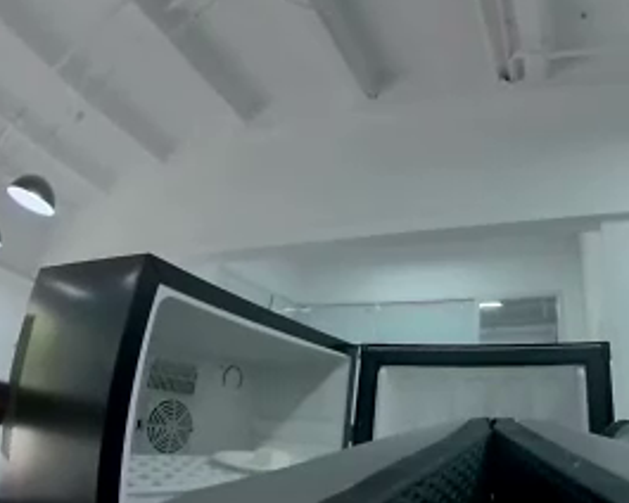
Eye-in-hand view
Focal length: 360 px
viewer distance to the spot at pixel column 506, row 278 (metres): 2.92
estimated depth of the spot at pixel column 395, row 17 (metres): 2.87
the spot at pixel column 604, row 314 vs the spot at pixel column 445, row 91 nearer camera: spot at pixel column 604, row 314
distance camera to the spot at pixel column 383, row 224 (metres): 3.03
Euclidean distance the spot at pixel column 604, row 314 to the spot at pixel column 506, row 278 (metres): 1.14
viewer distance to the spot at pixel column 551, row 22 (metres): 2.25
